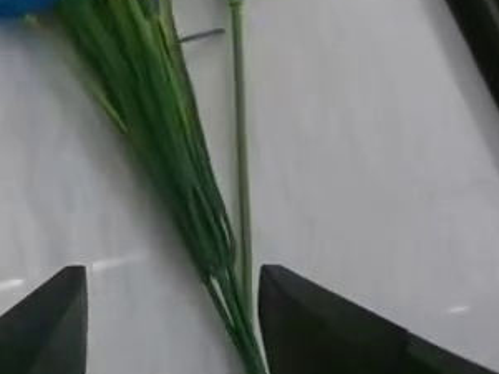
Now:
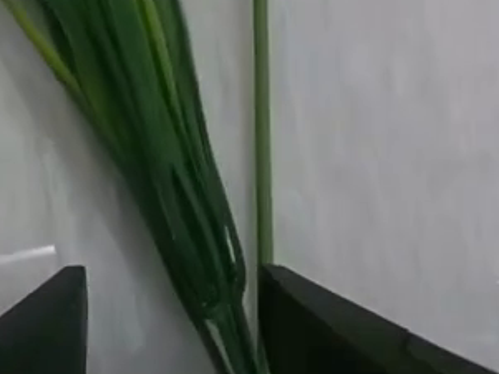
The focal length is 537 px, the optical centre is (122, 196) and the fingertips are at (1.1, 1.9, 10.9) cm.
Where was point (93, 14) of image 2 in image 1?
[140, 84]
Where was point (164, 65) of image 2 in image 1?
[183, 119]
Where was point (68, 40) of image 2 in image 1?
[120, 101]
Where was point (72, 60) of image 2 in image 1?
[122, 114]
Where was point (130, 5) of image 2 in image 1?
[162, 78]
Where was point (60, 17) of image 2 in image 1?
[115, 86]
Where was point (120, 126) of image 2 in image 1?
[155, 154]
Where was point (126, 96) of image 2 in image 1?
[160, 135]
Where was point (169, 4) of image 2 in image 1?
[184, 79]
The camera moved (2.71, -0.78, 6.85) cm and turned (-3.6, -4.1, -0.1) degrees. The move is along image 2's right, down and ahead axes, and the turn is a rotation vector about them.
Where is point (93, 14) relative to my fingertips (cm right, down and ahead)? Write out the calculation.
Same point in image 1: (140, 84)
Lens distortion: small
Without the rotation = (140, 84) rotated by (3.6, 4.1, 0.1) degrees = (179, 48)
Shift in x = 179 - 93 = 86 px
Pixels from centre = 179 - 122 = 57 px
Depth = (focal length * move right - pixels from centre * move ahead) / shift = (537 * 2.71 - 57 * 6.85) / 86 = (1455.27 - 390.45) / 86 = 1064.82 / 86 = 12.4 cm
Right of the camera = (x - centre x) * depth / focal length = (93 - 122) * 12.4 / 537 = -0.7 cm
Down from the camera = (y - centre y) * depth / focal length = (14 - 196) * 12.4 / 537 = -4.2 cm
From the fingertips = (right, down, depth) - fingertips = (-0.7, -4.2, 12.4) - (1.1, 1.9, 10.9) = (-1.8, -6.1, 1.5) cm
Between the fingers? no
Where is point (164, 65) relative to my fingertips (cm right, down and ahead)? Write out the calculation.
Same point in image 1: (183, 119)
Lens distortion: small
Without the rotation = (183, 119) rotated by (3.6, 4.1, 0.1) degrees = (223, 83)
Shift in x = 223 - 164 = 59 px
Pixels from centre = 223 - 122 = 101 px
Depth = (focal length * move right - pixels from centre * move ahead) / shift = (537 * 2.71 - 101 * 6.85) / 59 = (1455.27 - 691.85) / 59 = 763.42 / 59 = 12.9 cm
Right of the camera = (x - centre x) * depth / focal length = (164 - 122) * 12.9 / 537 = 1.0 cm
Down from the camera = (y - centre y) * depth / focal length = (65 - 196) * 12.9 / 537 = -3.1 cm
From the fingertips = (right, down, depth) - fingertips = (1.0, -3.1, 12.9) - (1.1, 1.9, 10.9) = (-0.1, -5.0, 2.0) cm
Between the fingers? no
